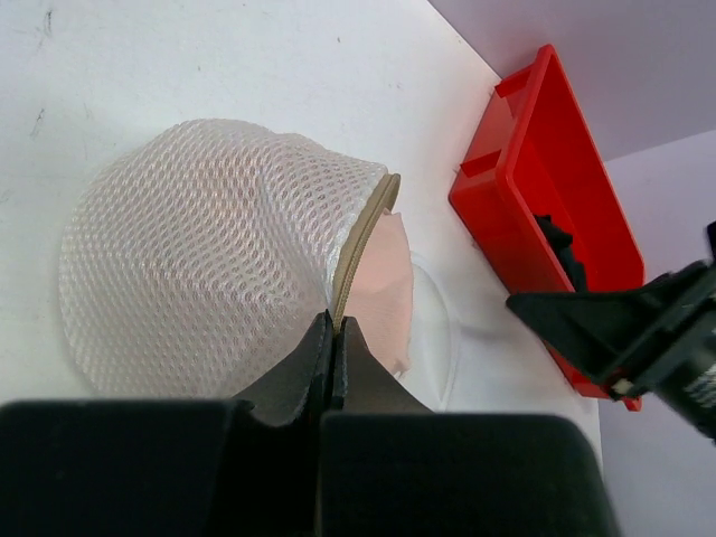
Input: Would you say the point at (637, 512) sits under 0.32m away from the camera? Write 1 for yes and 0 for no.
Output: 0
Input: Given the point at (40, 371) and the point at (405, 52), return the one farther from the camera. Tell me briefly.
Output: It's the point at (405, 52).
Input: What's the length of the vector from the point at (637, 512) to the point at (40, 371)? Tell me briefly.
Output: About 0.834m.
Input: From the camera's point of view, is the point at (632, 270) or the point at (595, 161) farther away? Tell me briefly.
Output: The point at (632, 270) is more distant.
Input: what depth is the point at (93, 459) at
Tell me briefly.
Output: Around 0.031m.
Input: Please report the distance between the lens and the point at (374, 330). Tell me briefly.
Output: It's 0.193m away.
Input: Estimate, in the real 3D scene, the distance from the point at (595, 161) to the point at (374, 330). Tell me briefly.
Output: Just about 0.599m.
